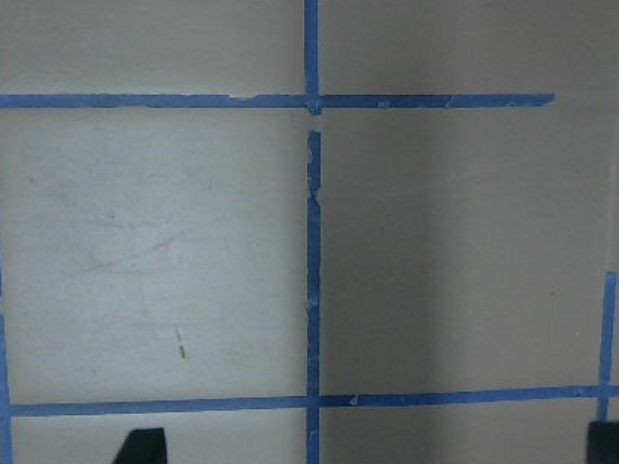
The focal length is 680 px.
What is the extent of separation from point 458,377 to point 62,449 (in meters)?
0.323

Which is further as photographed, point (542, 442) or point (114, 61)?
point (542, 442)

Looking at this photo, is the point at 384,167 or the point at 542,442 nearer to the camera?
the point at 384,167

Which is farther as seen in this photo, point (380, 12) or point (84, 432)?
point (84, 432)

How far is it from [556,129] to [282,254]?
23.4cm

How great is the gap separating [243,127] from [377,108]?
0.337 ft

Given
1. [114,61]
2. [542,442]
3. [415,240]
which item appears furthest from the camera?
[542,442]

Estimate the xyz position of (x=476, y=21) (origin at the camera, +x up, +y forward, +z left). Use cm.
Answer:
(15.9, 50.4, -12.6)

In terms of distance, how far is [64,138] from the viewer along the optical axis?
1.659ft

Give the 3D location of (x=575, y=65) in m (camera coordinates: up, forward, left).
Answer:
(0.128, 0.516, -0.205)

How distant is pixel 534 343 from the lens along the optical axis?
563 mm

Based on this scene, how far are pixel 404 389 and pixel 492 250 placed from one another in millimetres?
134

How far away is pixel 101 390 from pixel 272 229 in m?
0.186

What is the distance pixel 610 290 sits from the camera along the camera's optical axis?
557 millimetres

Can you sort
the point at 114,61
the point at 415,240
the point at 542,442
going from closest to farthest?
1. the point at 114,61
2. the point at 415,240
3. the point at 542,442

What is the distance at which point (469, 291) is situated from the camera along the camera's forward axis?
550 millimetres

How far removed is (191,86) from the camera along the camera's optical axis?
19.79 inches

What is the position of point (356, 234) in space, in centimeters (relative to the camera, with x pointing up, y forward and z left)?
(-0.2, 53.4, -3.7)

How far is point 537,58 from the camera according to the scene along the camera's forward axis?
0.513 m

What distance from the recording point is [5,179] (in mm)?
510

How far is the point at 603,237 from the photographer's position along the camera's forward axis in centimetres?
54.7

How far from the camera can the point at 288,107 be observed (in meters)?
0.510

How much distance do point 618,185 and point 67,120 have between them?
428 mm
